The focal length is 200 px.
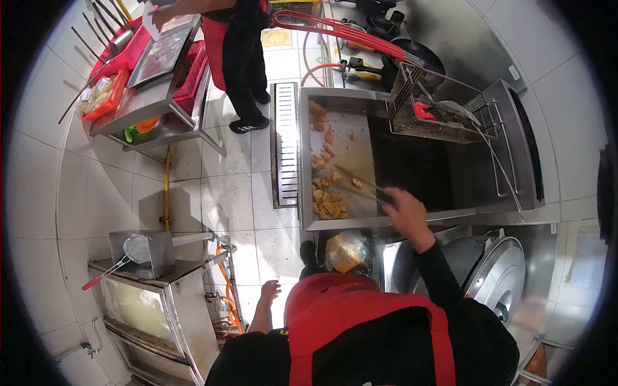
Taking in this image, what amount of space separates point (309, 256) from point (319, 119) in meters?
1.02

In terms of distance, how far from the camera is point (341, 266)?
97.3 cm

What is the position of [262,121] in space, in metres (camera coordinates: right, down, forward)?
(-0.351, -0.530, 1.329)

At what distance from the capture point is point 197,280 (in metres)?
0.67

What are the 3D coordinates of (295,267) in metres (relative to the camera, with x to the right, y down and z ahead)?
(-0.106, 0.500, 1.304)

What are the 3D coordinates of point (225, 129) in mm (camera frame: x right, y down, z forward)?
(-661, -505, 1375)

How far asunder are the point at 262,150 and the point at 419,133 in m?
1.14

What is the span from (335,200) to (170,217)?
1.34 metres

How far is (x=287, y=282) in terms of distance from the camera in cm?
130.1

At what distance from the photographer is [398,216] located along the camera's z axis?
1.291 ft

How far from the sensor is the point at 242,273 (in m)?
1.27

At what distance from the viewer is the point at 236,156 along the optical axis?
1.38 m

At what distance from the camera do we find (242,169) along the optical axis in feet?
4.46

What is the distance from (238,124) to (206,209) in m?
0.66

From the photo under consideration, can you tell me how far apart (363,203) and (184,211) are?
52.14 inches

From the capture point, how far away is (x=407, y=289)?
0.74 metres

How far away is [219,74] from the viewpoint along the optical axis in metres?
0.78
